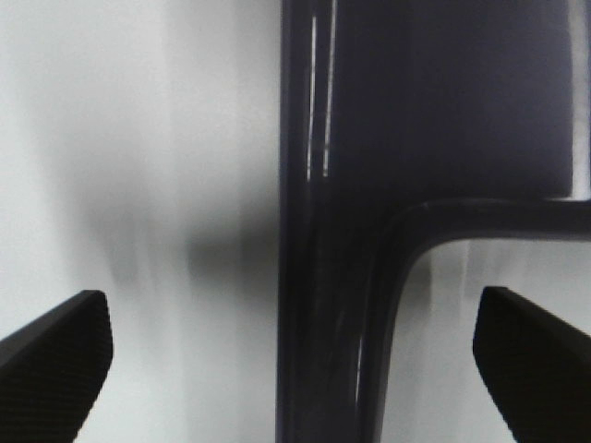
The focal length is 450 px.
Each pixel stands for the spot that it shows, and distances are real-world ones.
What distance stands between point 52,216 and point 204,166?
5.3cm

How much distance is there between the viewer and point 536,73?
4.96 inches

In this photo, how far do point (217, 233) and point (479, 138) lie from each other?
84 millimetres

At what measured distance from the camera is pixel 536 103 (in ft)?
0.42

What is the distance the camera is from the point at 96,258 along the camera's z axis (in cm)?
15.1

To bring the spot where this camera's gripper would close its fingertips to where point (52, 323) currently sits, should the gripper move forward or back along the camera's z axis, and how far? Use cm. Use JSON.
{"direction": "back", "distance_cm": 2.5}

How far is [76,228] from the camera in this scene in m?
0.15

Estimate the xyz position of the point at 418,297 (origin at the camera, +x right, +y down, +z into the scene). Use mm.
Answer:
(41, 32, 151)

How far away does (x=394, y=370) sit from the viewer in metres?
0.16

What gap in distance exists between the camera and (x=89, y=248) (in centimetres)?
15.0

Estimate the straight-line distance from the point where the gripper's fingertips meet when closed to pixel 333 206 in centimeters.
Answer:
3.8

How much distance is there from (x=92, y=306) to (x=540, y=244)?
0.13m

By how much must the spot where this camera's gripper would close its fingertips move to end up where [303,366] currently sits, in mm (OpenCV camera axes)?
(3, 25, 36)

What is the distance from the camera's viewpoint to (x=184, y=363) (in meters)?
0.16

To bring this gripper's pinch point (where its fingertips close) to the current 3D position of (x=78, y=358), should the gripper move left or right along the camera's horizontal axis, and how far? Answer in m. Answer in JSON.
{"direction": "left", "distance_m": 0.048}

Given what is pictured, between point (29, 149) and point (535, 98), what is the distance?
0.15m

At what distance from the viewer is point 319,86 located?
0.13 meters

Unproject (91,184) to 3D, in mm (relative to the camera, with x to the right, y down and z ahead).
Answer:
(-63, -5, 144)

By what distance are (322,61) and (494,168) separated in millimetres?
59

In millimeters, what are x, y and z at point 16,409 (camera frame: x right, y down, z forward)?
(-49, 37, 81)

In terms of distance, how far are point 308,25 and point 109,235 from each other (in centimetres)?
9.0

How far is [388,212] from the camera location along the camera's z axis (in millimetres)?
139
